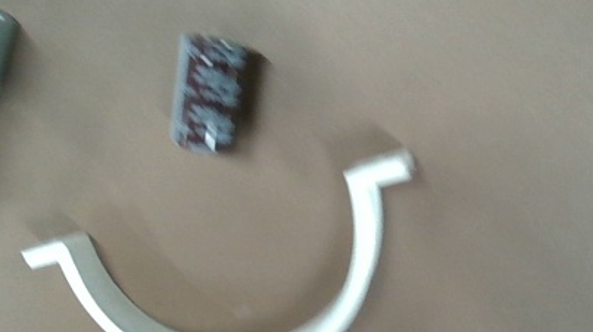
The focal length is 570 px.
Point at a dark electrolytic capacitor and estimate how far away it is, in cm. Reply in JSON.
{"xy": [212, 63], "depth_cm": 23.7}
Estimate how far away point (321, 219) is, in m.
0.278
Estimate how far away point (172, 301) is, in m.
0.309
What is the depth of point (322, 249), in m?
0.283
